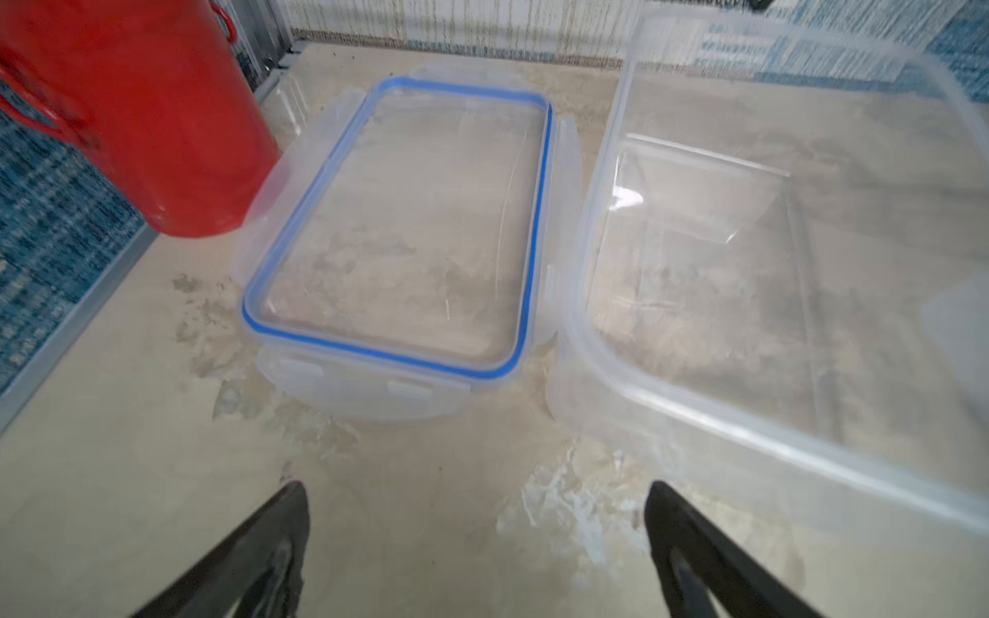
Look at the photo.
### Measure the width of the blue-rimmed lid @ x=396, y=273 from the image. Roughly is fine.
Approximately 16 centimeters.

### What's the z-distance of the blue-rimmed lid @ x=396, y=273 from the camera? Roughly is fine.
Roughly 20 centimeters.

